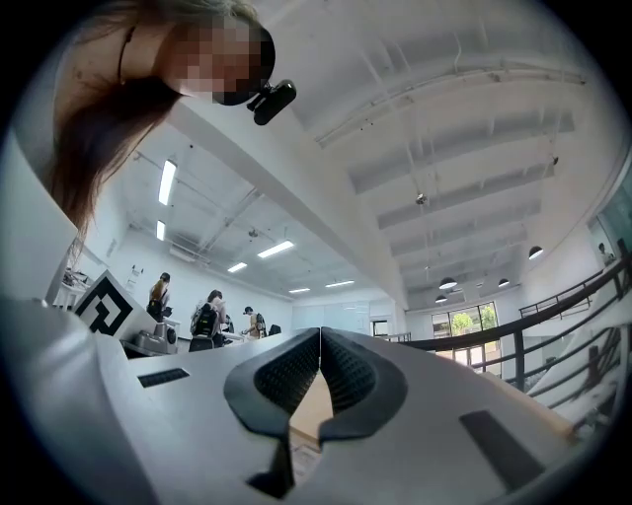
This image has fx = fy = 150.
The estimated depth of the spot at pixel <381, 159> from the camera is 227 cm.
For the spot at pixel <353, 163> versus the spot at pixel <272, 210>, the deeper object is the spot at pixel <272, 210>.
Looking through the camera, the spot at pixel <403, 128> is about 173 cm away.
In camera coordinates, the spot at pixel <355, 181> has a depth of 276 cm.
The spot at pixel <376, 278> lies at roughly 302 cm from the camera.
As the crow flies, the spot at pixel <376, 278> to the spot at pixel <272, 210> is 292 cm.
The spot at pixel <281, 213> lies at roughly 362 cm from the camera.
